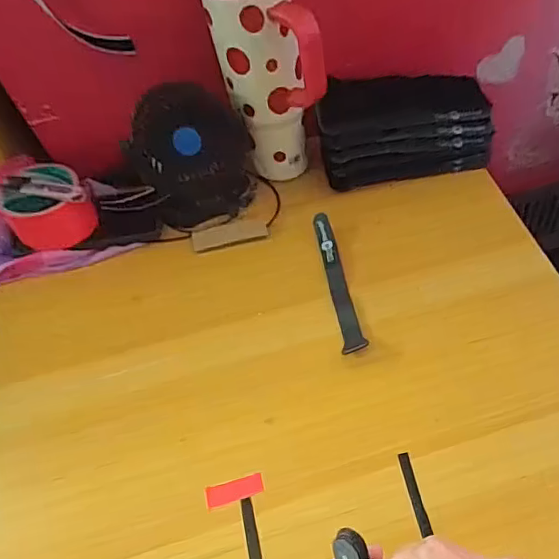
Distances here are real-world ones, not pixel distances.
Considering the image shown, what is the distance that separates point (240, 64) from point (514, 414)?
1.445 feet

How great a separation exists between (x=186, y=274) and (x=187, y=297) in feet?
0.104

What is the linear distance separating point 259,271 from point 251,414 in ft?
0.582

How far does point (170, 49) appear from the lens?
643mm

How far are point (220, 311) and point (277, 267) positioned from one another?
8.1 centimetres

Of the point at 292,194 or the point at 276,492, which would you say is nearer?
the point at 276,492

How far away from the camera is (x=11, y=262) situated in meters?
0.653

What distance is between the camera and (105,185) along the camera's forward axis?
27.75 inches

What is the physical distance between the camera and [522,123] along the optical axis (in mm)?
782

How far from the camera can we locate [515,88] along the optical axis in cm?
73.3

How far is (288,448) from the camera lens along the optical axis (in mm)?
458

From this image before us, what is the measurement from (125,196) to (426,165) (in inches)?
14.45

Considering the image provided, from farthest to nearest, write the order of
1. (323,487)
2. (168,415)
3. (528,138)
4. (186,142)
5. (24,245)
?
(528,138), (24,245), (186,142), (168,415), (323,487)

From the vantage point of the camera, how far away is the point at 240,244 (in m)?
0.626

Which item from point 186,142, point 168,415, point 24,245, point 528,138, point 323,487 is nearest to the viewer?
point 323,487

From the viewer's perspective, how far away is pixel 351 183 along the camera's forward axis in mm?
649

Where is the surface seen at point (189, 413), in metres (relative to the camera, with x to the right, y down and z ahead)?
(-0.082, 0.130, 0.484)

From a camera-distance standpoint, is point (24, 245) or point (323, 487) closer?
point (323, 487)

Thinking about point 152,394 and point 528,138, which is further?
point 528,138

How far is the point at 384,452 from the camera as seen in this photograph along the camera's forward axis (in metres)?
0.440

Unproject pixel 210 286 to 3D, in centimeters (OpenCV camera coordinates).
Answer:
(-7.1, 1.5, 59.7)

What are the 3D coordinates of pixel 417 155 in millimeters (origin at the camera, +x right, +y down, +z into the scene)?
(172, -144, 634)

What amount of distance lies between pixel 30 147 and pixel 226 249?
0.918 ft
